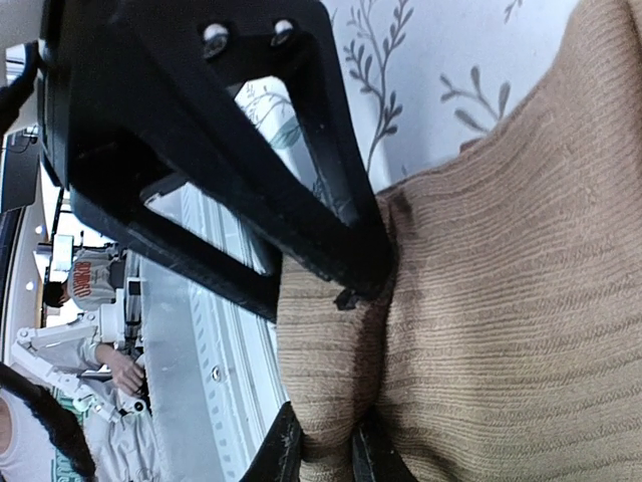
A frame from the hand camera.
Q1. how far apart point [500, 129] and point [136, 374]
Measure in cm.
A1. Straight line: 92.2 centimetres.

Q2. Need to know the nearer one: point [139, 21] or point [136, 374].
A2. It looks like point [139, 21] is nearer.

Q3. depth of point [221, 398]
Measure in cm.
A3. 19.2 centimetres, roughly.

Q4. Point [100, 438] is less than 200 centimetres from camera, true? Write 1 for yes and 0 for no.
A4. 1

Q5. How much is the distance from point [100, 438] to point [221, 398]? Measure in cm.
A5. It's about 82.4 centimetres.

